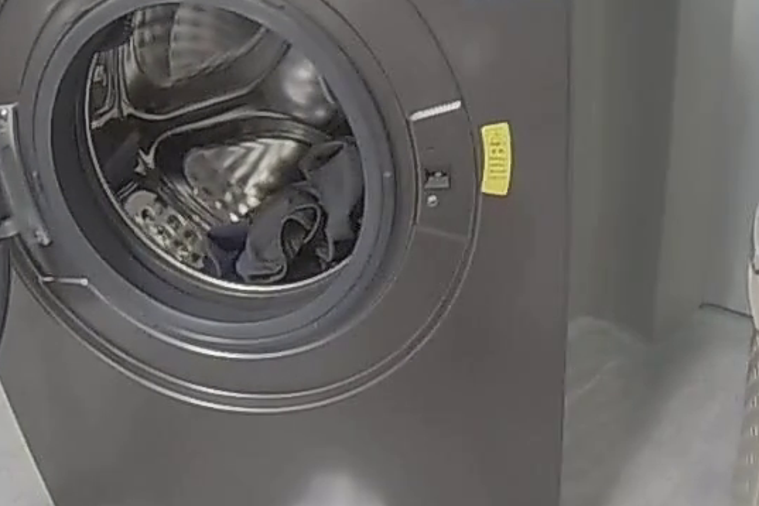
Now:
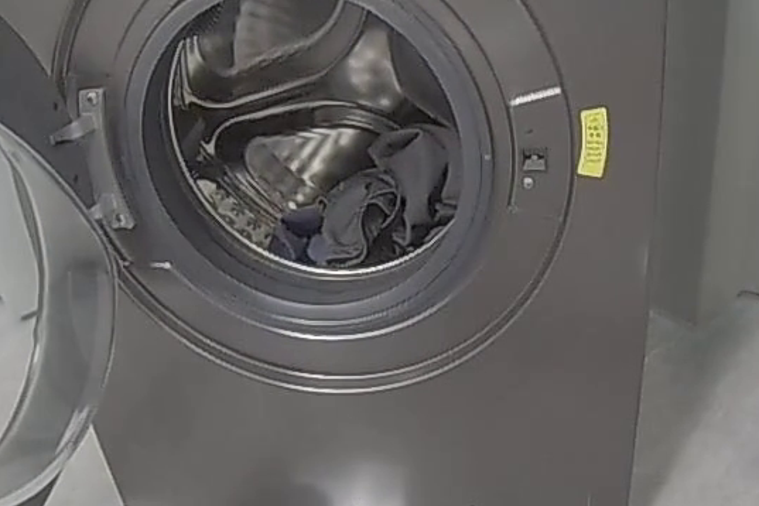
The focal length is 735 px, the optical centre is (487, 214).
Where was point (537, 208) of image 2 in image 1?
[443, 227]
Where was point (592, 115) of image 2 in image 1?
[494, 130]
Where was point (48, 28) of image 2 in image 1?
out of view
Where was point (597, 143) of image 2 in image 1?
[500, 160]
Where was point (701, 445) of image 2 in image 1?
[648, 465]
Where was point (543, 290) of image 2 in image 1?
[454, 311]
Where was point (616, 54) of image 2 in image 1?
[517, 66]
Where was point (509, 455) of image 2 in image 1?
[431, 478]
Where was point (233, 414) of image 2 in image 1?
[157, 431]
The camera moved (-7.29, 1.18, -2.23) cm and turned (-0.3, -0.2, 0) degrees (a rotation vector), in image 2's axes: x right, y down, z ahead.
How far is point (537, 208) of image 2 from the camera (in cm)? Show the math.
Same point in image 1: (443, 227)
Lens distortion: small
With the camera's turn undone = (443, 227) rotated by (0.3, 0.2, 0) degrees = (446, 223)
Parallax in x = 446 - 537 = -91 px
Pixels from centre = 446 - 487 = -41 px
Depth = (focal length · move right - pixels from centre · move ahead) / parallax = (735 · (-7.29) - (-41) · (-2.23)) / (-91) = (-5358.15 - 91.43) / (-91) = -5449.58 / (-91) = 59.9 cm
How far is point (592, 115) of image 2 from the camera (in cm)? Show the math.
Same point in image 1: (494, 130)
Lens distortion: small
With the camera's turn undone = (494, 130) rotated by (0.3, 0.2, 0) degrees = (497, 126)
Parallax in x = 497 - 592 = -95 px
Pixels from centre = 497 - 487 = 10 px
Depth = (focal length · move right - pixels from centre · move ahead) / parallax = (735 · (-7.29) - 10 · (-2.23)) / (-95) = (-5358.15 - (-22.3)) / (-95) = -5335.85 / (-95) = 56.2 cm
